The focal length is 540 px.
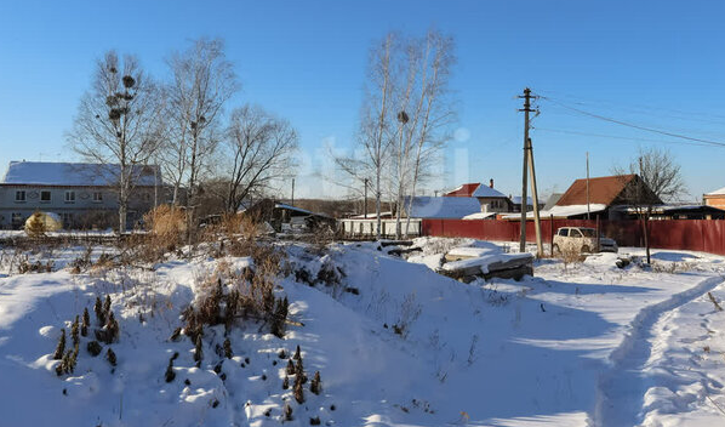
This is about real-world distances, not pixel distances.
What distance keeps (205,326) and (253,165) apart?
95.0 ft

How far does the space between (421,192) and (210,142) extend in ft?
32.7

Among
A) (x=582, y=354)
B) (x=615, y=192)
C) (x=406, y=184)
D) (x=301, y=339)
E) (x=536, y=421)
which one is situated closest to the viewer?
(x=536, y=421)

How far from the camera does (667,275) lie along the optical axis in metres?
15.4

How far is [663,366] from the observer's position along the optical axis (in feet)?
17.7

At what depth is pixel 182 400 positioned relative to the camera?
13.6 ft

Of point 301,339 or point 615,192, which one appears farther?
point 615,192

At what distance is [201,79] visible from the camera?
77.2ft

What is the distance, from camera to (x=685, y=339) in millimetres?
6644

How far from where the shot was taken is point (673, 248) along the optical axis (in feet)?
88.5

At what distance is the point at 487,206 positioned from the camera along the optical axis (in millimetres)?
70069

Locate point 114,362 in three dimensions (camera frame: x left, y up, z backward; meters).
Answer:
(2.03, -1.22, -4.41)

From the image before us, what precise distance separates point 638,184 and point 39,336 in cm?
3671

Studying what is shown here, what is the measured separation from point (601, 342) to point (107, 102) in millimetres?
24625

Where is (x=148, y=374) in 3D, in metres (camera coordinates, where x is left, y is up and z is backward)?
(1.77, -1.33, -4.45)

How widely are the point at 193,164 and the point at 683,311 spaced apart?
19.8m

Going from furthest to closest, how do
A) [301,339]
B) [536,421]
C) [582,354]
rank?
[582,354] → [301,339] → [536,421]

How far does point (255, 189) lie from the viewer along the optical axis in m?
34.5

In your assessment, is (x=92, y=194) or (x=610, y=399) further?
(x=92, y=194)

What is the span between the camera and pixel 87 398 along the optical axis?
12.7ft

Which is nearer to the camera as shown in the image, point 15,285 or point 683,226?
point 15,285

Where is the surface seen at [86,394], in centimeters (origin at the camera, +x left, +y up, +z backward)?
(200, -132, -390)

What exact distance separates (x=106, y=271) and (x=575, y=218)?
34.4 metres
